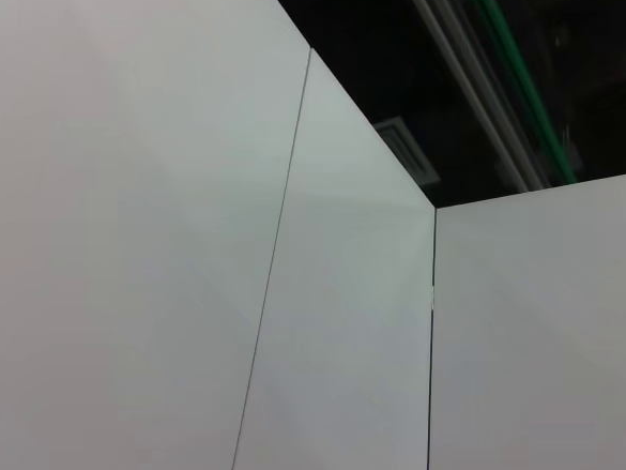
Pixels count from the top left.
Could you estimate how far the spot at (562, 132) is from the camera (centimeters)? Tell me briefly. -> Along the camera's viewing axis, the spot at (562, 132) is 354.0cm out.
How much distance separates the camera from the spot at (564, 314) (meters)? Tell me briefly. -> Relative to the camera, the spot at (564, 314) sits at a depth of 0.958m.
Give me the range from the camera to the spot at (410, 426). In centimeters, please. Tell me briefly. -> Relative to the camera, the spot at (410, 426) sits at a depth of 88.8cm.
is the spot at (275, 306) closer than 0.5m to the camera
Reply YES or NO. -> NO
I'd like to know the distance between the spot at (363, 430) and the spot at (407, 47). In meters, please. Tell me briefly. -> A straight line from the spot at (363, 430) to the spot at (407, 47) would be 2.428m long.
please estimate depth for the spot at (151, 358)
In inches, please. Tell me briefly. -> The camera sees the spot at (151, 358) at a depth of 19.7in.
